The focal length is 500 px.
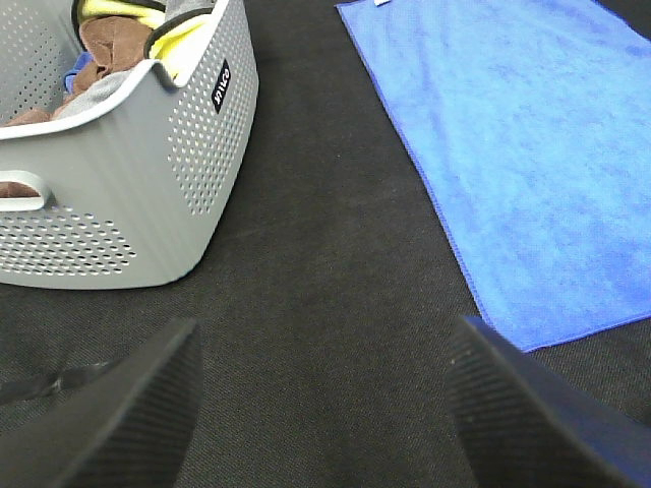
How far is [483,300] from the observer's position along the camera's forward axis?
1.323 ft

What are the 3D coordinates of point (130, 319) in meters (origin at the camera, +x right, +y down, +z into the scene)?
(-0.165, 0.084, 0.432)

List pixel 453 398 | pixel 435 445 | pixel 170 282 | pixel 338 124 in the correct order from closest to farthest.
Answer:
pixel 453 398 → pixel 435 445 → pixel 170 282 → pixel 338 124

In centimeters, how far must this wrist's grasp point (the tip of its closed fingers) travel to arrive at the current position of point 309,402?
26.7

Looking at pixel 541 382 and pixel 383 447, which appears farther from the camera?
pixel 383 447

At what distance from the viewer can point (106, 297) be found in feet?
1.48

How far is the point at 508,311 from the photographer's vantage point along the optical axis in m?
0.39

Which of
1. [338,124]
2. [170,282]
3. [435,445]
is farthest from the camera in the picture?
[338,124]

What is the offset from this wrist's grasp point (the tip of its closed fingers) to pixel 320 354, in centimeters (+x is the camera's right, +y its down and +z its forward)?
(-0.2, 7.1, 27.0)

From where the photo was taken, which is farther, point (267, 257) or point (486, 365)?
point (267, 257)

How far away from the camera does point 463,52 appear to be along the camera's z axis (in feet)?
2.04

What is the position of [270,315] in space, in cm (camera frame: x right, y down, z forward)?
(-4.5, 7.8, 41.9)

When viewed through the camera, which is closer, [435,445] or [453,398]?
[453,398]

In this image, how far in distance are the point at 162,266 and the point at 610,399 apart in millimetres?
351

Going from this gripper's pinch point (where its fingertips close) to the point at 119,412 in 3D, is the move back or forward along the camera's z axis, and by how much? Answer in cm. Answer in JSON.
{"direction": "back", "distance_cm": 4.3}

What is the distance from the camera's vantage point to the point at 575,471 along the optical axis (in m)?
0.07

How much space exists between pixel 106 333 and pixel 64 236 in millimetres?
95

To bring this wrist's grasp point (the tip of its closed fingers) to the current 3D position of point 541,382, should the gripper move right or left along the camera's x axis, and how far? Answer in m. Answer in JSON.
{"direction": "right", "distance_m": 0.038}

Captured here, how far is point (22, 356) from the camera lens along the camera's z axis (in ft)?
1.38

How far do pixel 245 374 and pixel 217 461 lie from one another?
0.205 ft

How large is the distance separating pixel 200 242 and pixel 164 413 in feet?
1.19

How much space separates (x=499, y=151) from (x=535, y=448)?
18.27 inches

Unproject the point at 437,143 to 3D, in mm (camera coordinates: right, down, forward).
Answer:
(120, -82, 526)

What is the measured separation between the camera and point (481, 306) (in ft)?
1.31

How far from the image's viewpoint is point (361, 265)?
440mm

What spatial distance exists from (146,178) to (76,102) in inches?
7.31

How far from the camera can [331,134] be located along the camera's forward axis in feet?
1.83
